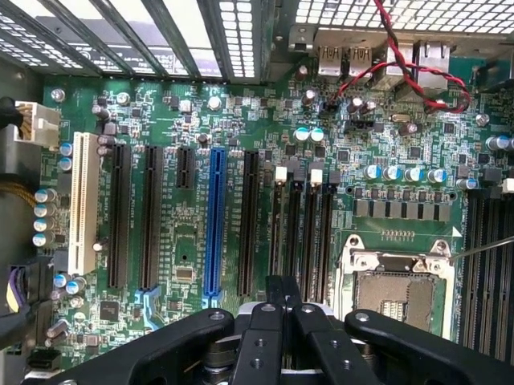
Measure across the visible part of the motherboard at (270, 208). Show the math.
Real size ≈ 26.7 cm
Edges: (52, 222), (466, 197)
Size in pixels = √((466 - 52)² + (222 - 197)²) = 415 px
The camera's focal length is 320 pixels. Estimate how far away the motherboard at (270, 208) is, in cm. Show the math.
Depth = focal length · real size / size in pixels = 320 · 26.7 / 415 = 20.6 cm
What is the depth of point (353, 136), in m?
0.201
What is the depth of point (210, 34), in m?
0.138
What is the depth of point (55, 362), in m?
0.200
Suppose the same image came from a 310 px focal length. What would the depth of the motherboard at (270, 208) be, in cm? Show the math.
Depth = focal length · real size / size in pixels = 310 · 26.7 / 415 = 19.9 cm
